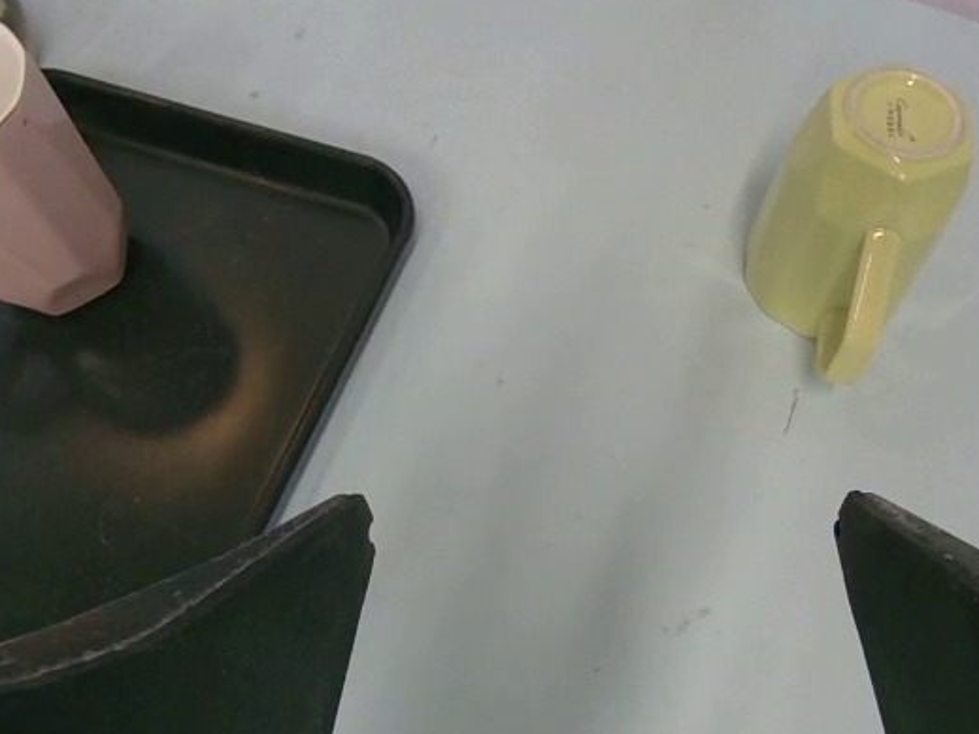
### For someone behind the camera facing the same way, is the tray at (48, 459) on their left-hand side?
yes

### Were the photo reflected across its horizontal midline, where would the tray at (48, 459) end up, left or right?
left

